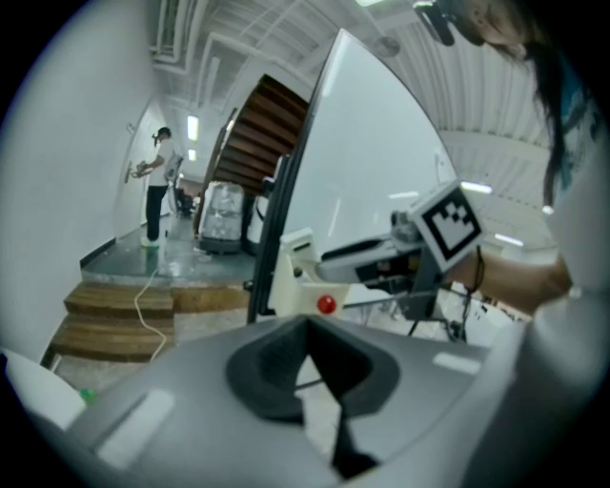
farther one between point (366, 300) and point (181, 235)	point (181, 235)
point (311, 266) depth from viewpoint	260 mm
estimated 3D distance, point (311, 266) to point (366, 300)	312 mm
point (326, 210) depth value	307 mm
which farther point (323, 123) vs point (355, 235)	point (355, 235)
